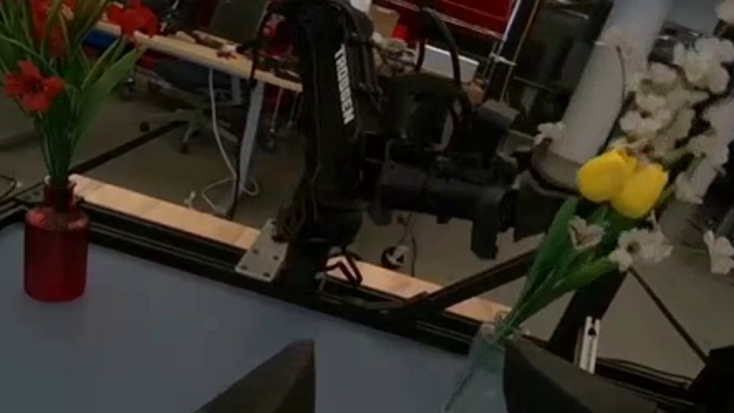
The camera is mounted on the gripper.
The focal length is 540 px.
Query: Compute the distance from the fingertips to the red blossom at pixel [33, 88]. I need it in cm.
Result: 38.7 centimeters, roughly.
